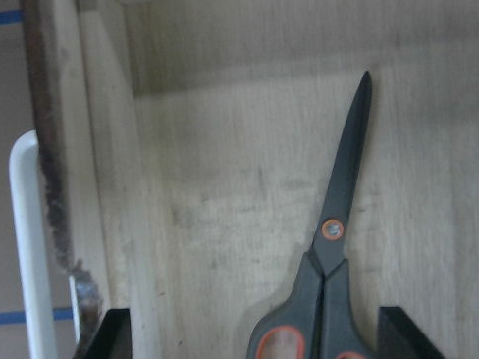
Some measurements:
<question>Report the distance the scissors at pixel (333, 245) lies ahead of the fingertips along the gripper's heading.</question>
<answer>~0.07 m.</answer>
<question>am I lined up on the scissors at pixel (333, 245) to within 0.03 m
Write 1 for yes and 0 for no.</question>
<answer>0</answer>
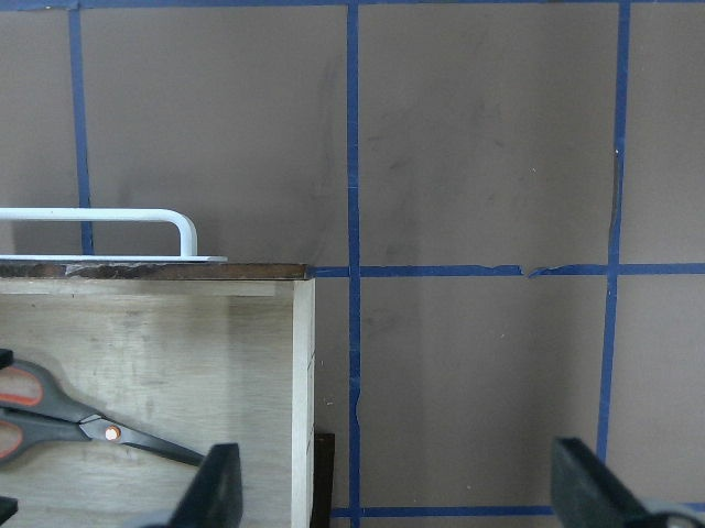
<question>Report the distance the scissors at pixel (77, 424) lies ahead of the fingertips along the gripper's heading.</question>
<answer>~0.19 m.</answer>
